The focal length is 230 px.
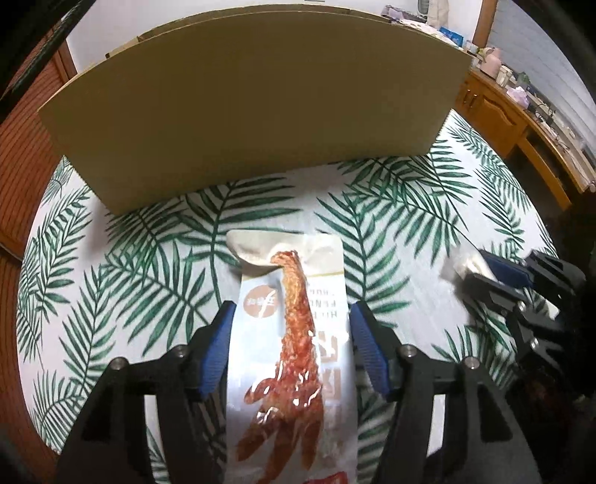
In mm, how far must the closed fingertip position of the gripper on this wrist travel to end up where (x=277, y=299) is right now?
15

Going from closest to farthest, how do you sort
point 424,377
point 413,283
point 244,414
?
point 424,377 → point 244,414 → point 413,283

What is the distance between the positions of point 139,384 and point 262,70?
155 millimetres

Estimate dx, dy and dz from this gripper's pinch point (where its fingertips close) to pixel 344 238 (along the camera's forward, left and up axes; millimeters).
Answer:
(21, -33, 40)

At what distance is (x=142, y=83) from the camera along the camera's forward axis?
74 millimetres

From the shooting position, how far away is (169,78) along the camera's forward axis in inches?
3.13

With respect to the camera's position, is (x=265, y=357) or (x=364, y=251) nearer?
(x=265, y=357)

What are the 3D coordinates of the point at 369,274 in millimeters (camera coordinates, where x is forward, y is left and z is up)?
(140, -47, -17)

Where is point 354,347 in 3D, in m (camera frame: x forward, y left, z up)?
(0.114, -0.032, -0.055)

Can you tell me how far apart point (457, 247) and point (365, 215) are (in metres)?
0.083

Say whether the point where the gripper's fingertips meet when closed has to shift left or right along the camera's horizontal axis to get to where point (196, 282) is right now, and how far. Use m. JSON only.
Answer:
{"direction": "left", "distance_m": 0.063}

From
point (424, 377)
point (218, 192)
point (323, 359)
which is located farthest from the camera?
point (218, 192)

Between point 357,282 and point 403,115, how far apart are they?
0.136 meters

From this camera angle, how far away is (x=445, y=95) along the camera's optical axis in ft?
0.416

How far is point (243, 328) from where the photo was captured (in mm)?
113

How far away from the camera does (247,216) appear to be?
0.157 meters

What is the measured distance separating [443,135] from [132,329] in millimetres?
380

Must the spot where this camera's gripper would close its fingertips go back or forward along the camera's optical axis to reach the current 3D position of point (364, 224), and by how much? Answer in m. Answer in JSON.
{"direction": "forward", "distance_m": 0.027}

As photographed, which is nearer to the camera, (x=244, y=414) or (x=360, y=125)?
(x=244, y=414)

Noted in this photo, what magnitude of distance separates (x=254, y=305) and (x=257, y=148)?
104 mm

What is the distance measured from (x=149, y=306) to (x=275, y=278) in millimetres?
87

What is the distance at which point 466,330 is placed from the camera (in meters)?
0.122

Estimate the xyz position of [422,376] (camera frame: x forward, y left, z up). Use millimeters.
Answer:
(61, -44, -45)

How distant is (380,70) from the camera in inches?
4.16

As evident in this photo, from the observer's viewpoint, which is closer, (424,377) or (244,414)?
(424,377)

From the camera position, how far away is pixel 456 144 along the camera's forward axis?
0.728 feet

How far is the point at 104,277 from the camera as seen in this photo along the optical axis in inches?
5.16
